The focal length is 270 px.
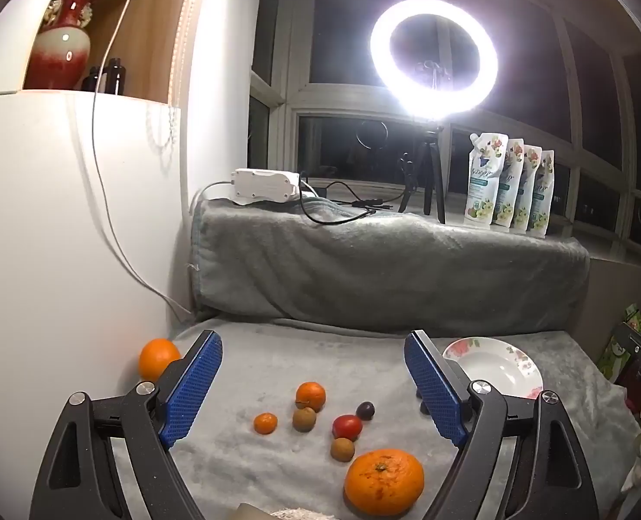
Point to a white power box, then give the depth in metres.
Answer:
(265, 185), 0.438 metres

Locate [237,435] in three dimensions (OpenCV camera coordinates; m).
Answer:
(-0.093, 0.199, 0.244)

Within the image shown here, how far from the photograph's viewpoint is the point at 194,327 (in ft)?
1.383

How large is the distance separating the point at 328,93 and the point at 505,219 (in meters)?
0.858

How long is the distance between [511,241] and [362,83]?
0.939 m

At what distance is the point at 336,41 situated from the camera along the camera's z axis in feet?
2.954

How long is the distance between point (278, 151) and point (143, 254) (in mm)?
861

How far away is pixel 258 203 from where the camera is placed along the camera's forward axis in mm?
480

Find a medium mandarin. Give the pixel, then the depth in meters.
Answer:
(310, 396), 0.289 meters

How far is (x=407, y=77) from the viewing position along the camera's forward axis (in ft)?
1.385

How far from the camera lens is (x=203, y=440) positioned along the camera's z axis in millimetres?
228

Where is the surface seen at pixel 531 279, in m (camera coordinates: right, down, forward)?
(0.409, 0.037, 0.396)

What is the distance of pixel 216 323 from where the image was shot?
0.442 metres

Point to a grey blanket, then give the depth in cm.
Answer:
(275, 354), 39.0 cm

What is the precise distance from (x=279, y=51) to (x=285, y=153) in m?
0.487

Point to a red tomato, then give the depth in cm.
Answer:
[347, 426], 25.0 cm

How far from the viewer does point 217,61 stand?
416 mm

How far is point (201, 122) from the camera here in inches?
16.74

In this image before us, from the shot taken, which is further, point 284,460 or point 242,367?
point 242,367

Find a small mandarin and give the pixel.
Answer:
[265, 424]

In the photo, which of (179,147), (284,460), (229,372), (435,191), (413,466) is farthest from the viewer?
(435,191)

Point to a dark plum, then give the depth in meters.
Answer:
(365,411), 0.280 meters

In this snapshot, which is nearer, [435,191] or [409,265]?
[409,265]
